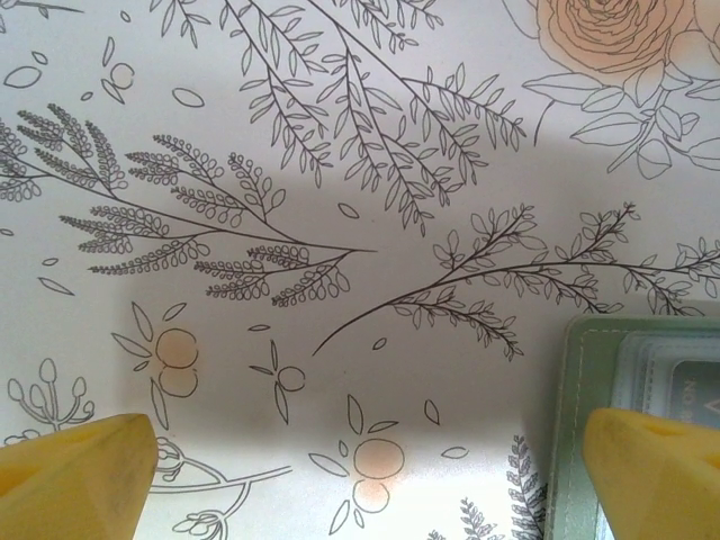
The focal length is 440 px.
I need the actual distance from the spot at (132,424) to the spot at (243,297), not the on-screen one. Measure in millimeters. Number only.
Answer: 37
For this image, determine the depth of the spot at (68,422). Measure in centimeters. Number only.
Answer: 10.9
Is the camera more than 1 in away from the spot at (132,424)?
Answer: yes
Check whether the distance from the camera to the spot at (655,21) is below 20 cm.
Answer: yes
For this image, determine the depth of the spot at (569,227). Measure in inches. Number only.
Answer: 4.3
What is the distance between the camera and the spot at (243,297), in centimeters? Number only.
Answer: 10.9
